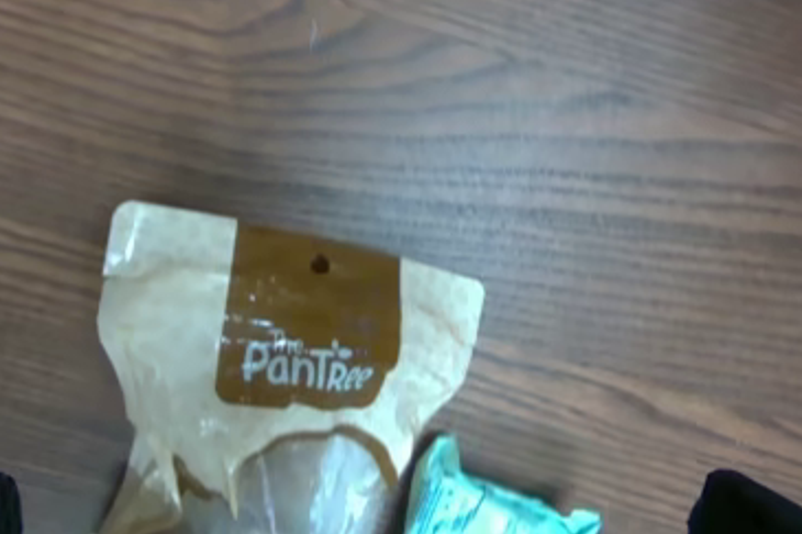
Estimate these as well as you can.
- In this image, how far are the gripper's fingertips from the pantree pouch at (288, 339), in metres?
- 0.160 meters
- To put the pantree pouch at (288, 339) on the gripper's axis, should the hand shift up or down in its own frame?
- down
